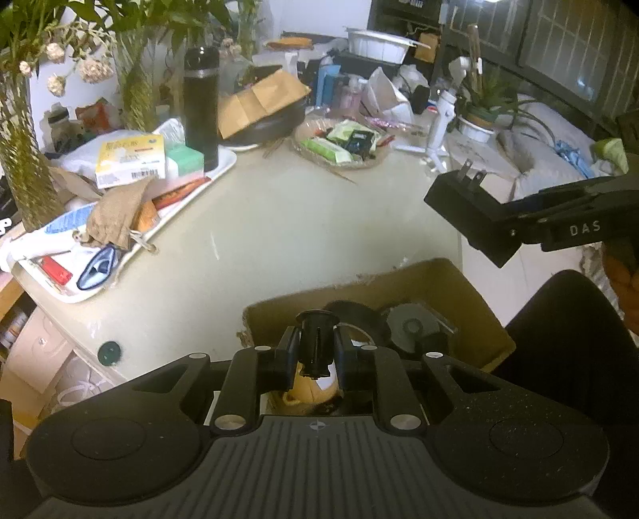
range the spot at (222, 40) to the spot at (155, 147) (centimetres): 27.0
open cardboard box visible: 1
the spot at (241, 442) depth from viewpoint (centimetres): 5.3
